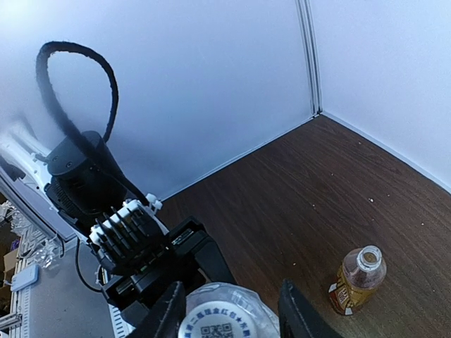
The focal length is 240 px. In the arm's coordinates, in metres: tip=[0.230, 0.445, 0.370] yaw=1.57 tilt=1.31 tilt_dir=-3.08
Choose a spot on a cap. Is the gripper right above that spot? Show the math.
Cap: pixel (222, 320)
Where the gripper would land: (245, 310)
Error right in the picture: about -0.012 m
Error up in the picture: about -0.005 m
Picture right, in the arm's axes = (cos(yaw), sin(yaw)) = (cos(1.57), sin(1.57)) = (0.001, 1.000)
Picture up, in the arm's axes = (-sin(yaw), cos(yaw)) = (-1.000, 0.001)
Move = error right * picture right + error up * picture up = -0.012 * (0.001, 1.000) + (-0.005) * (-1.000, 0.001) = (0.005, -0.012) m
New position = tip + move = (0.230, 0.445) + (0.005, -0.012) = (0.235, 0.433) m
Length of the move = sqrt(0.005^2 + (-0.012)^2) = 0.013 m
Lined up (within 0.02 m)? 0.013 < 0.02, so yes
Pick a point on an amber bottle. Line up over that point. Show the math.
Amber bottle: pixel (359, 281)
Where the gripper would land: (245, 310)
Error right in the picture: about 0.111 m
Error up in the picture: about 0.064 m
Picture right, in the arm's axes = (cos(yaw), sin(yaw)) = (cos(1.57), sin(1.57)) = (0.001, 1.000)
Picture up, in the arm's axes = (-sin(yaw), cos(yaw)) = (-1.000, 0.001)
Move = error right * picture right + error up * picture up = 0.111 * (0.001, 1.000) + 0.064 * (-1.000, 0.001) = (-0.064, 0.111) m
New position = tip + move = (0.230, 0.445) + (-0.064, 0.111) = (0.166, 0.556) m
Length of the move = sqrt((-0.064)^2 + 0.111^2) = 0.128 m
Lined up to begin with (within 0.02 m)? 0.128 >= 0.02, so no
